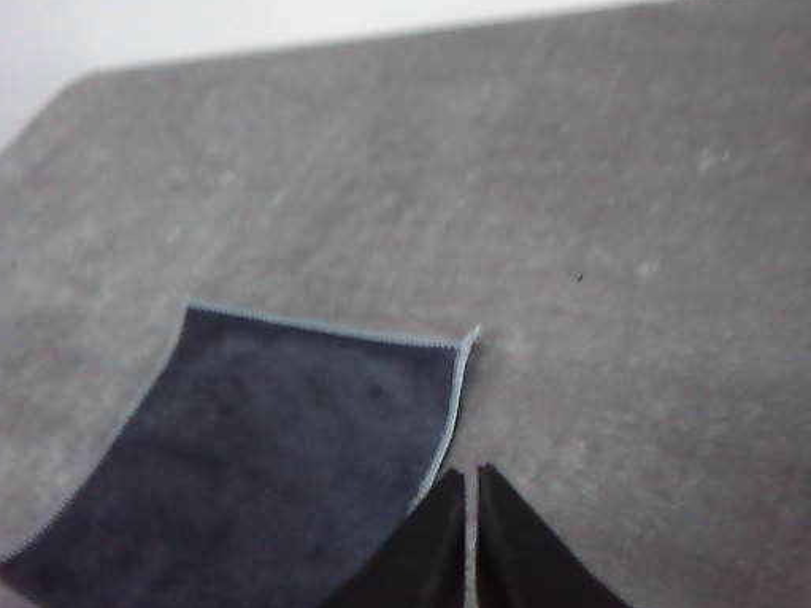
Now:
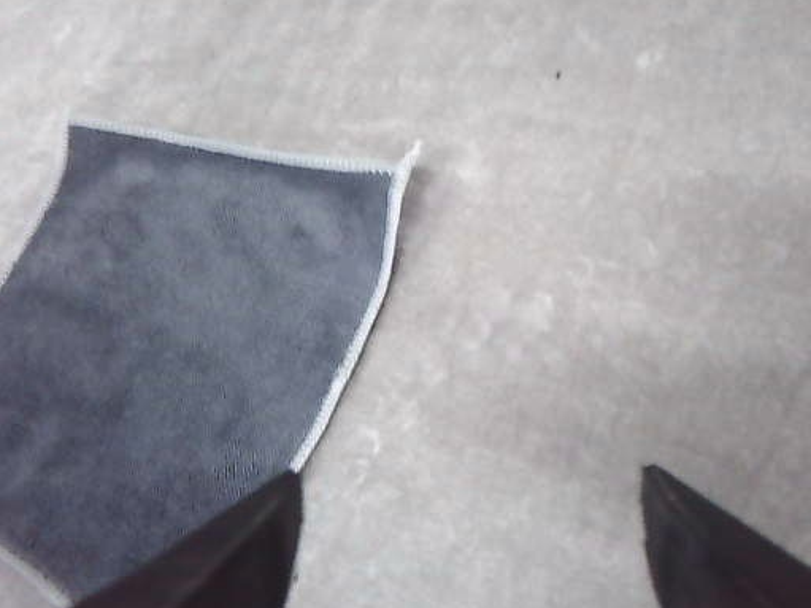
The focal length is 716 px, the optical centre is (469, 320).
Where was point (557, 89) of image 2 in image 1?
[580, 288]
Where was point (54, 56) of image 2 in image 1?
[166, 252]
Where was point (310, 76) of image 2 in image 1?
[385, 274]
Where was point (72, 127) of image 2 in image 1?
[188, 310]
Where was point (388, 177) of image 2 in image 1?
[454, 350]
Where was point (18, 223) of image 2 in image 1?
[132, 384]
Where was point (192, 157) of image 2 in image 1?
[288, 334]
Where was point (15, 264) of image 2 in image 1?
[130, 418]
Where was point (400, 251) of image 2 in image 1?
[461, 407]
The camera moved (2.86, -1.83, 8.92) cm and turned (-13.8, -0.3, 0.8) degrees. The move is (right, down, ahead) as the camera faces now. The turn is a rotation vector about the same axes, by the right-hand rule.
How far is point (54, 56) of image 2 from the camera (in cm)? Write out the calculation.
In image 1: (166, 252)
Lens distortion: small
With the camera's turn undone = (166, 252) rotated by (13.8, 0.3, -0.8) degrees = (152, 75)
Shift in x = 152 - 54 = 98 px
Pixels from centre = 152 - 469 = -317 px
Depth = (focal length * move right - pixels from centre * move ahead) / shift = (716 * 2.86 - (-317) * 8.92) / 98 = (2047.76 - (-2827.64)) / 98 = 4875.4 / 98 = 49.7 cm
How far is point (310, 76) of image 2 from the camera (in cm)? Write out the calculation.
In image 1: (385, 274)
Lens distortion: small
With the camera's turn undone = (385, 274) rotated by (13.8, 0.3, -0.8) degrees = (383, 96)
Shift in x = 383 - 310 = 73 px
Pixels from centre = 383 - 469 = -86 px
Depth = (focal length * move right - pixels from centre * move ahead) / shift = (716 * 2.86 - (-86) * 8.92) / 73 = (2047.76 - (-767.12)) / 73 = 2814.88 / 73 = 38.6 cm
